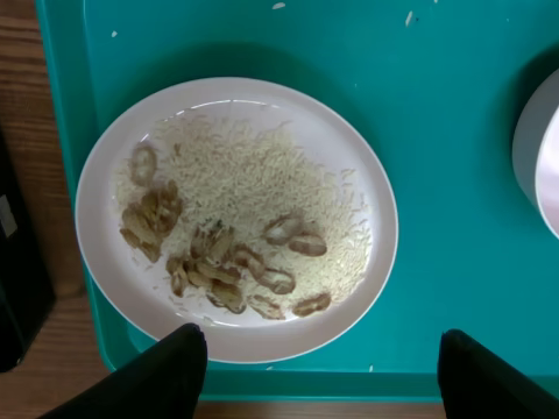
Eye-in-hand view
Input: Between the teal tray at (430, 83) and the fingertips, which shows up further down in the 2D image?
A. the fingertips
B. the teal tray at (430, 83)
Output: A
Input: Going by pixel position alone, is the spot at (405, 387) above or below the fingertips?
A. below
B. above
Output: A
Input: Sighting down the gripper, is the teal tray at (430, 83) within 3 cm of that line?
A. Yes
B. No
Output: B
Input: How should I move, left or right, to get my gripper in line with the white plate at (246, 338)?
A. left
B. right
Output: A
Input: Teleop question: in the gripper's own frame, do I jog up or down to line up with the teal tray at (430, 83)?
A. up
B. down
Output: A
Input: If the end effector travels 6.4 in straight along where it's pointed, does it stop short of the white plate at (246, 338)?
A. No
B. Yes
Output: A
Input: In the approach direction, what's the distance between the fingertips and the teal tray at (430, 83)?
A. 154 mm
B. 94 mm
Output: A
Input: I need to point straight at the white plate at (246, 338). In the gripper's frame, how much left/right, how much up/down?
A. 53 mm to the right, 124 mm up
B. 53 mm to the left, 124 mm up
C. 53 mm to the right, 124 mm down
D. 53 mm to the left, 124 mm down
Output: D
